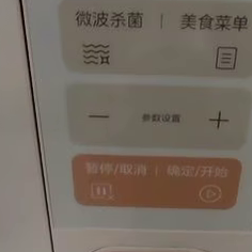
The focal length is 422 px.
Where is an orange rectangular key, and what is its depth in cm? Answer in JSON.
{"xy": [158, 181], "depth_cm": 14.9}
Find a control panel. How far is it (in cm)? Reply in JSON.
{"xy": [158, 61], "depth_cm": 12.6}
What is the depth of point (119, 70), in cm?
12.7
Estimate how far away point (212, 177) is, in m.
0.148
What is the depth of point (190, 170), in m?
0.146
